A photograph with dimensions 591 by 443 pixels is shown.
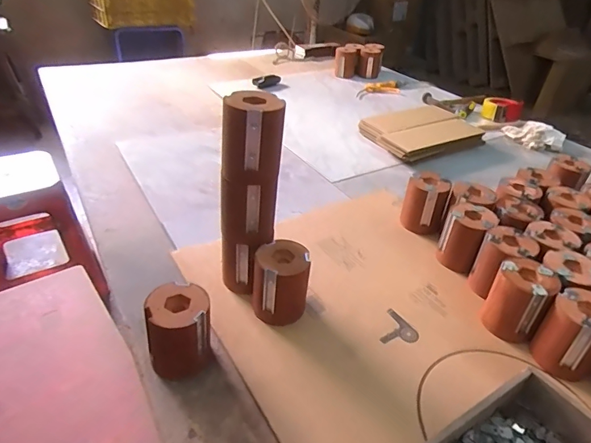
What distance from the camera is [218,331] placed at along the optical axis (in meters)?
0.59

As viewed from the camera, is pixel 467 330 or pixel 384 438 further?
pixel 467 330

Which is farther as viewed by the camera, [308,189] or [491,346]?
[308,189]

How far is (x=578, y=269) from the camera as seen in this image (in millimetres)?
618

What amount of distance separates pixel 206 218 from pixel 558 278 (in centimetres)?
61.2

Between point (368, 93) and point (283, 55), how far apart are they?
58.3 cm

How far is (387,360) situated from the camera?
581 millimetres

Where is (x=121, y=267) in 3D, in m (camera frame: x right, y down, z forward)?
(-0.300, 0.080, 0.725)

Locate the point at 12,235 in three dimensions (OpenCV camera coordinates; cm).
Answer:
(-106.8, 5.5, 158.4)

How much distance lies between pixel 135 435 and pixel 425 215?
0.66 metres

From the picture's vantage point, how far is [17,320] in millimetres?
906

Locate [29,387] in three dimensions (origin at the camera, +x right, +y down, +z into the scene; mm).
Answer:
(-493, 307, 777)

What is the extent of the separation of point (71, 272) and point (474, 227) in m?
0.91

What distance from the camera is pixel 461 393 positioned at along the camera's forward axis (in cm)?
54.1

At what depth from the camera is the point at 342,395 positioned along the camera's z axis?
21.19 inches

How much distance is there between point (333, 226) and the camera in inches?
31.85

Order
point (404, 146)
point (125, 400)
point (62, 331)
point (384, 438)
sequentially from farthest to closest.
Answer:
point (404, 146)
point (62, 331)
point (125, 400)
point (384, 438)

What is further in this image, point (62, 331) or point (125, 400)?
point (62, 331)

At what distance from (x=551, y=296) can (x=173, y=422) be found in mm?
517

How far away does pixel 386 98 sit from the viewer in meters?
1.51

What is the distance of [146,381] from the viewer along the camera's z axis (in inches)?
21.42

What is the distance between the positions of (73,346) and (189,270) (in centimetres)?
37.7

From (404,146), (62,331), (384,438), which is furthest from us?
(404,146)
